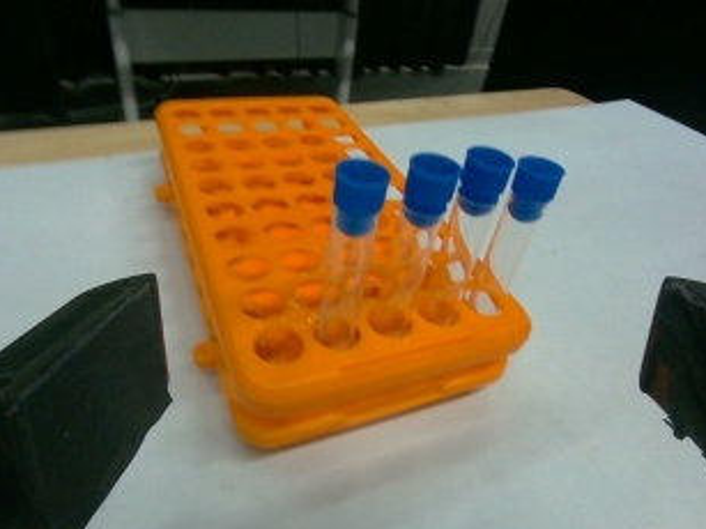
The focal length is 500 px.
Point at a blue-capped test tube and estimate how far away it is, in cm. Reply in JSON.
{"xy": [362, 185], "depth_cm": 14.0}
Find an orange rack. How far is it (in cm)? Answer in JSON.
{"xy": [256, 150], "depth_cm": 29.0}
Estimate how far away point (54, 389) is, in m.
0.06
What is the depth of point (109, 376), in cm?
7.3
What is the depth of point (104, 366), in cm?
7.2
